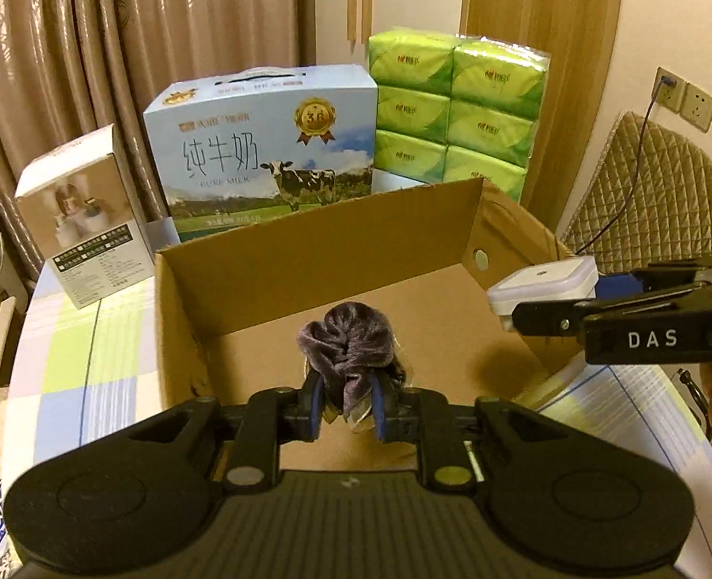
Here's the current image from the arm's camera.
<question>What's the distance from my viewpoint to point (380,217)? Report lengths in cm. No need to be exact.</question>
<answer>33 cm.</answer>
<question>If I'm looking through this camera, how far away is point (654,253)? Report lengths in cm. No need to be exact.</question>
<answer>60 cm.</answer>
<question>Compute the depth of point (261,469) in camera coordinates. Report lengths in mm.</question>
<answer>62 mm.</answer>
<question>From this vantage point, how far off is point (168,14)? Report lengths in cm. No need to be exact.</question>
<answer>77 cm.</answer>
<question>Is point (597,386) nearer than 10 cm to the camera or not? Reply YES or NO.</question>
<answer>NO.</answer>
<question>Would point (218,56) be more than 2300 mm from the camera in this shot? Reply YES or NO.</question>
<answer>NO.</answer>
